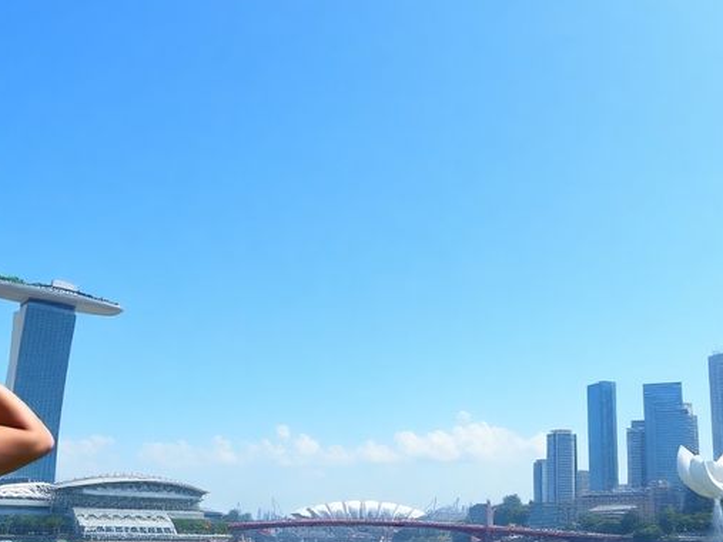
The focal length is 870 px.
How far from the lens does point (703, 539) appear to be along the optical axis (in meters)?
71.1

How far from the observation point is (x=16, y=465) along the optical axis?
1.74 m

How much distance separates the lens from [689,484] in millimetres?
39556

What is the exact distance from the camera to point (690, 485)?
1582 inches
